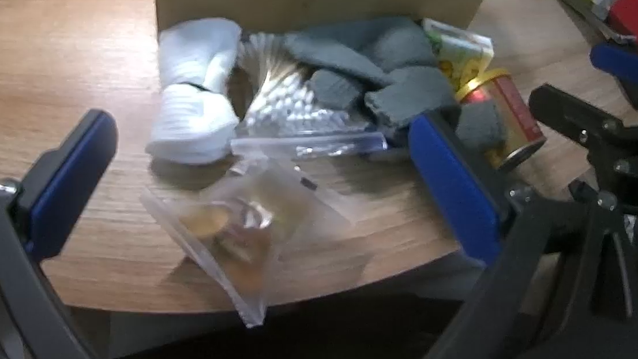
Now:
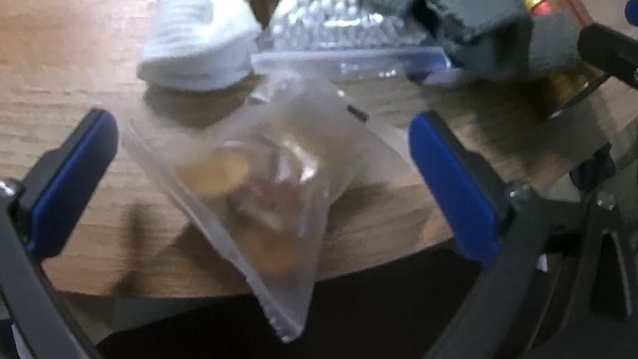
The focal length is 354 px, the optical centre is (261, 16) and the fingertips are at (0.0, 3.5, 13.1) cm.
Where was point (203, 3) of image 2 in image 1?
[196, 100]
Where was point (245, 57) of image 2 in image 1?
[226, 141]
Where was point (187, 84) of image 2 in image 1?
[184, 159]
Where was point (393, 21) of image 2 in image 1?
[340, 115]
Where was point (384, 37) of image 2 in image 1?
[334, 126]
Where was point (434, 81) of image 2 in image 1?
[377, 157]
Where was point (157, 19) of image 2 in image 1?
[161, 109]
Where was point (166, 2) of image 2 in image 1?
[168, 98]
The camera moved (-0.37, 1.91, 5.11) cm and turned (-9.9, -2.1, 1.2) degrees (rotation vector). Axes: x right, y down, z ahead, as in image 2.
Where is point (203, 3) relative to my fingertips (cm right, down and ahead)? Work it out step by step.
Match in image 1: (196, 100)
Lens distortion: too large to triangulate
Depth ≈ 14.1 cm
Right of the camera = (x - centre x) · depth / focal length = (203 - 261) · 14.1 / 354 = -2.3 cm
Down from the camera = (y - centre y) · depth / focal length = (3 - 16) · 14.1 / 354 = -0.5 cm
Offset = (right, down, depth) - fingertips = (-2.3, -0.5, 14.1) - (0.0, 3.5, 13.1) = (-2.3, -4.0, 1.0) cm
Between the fingers? no
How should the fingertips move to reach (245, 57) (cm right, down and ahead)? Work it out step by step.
Match in image 1: (226, 141)
Lens distortion: too large to triangulate
Depth ≈ 13.6 cm
Right of the camera = (x - centre x) · depth / focal length = (245 - 261) · 13.6 / 354 = -0.6 cm
Down from the camera = (y - centre y) · depth / focal length = (57 - 16) · 13.6 / 354 = 1.6 cm
Offset = (right, down, depth) - fingertips = (-0.6, 1.6, 13.6) - (0.0, 3.5, 13.1) = (-0.6, -1.9, 0.5) cm
Between the fingers? maybe
